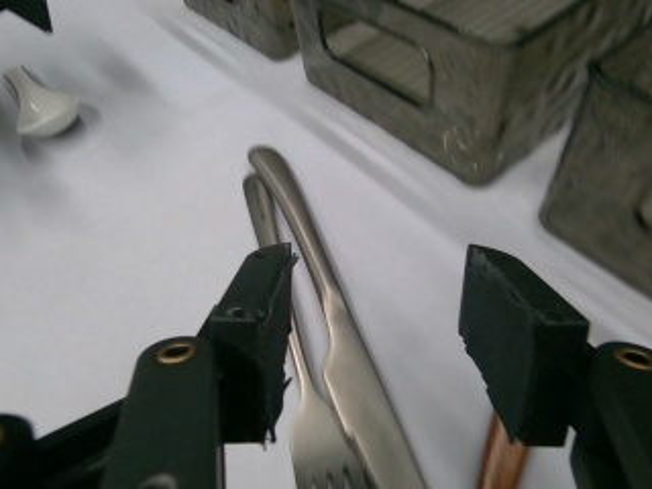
Input: Give me the direct distance from the point at <494, 290> to the knife at <341, 337>.
Output: 104 millimeters
Input: how far apart the point at <159, 237> and the point at <404, 449>
Output: 161 millimeters
Input: Between the point at <302, 394> and the point at <373, 129>, how far is it?
Output: 155 millimeters
Input: does the camera sit more than 90 millimeters from the knife at <341, 337>
True or false?
Output: True
Input: Which is farther out, the point at <439, 233> or the point at <302, 394>?
Output: The point at <439, 233>
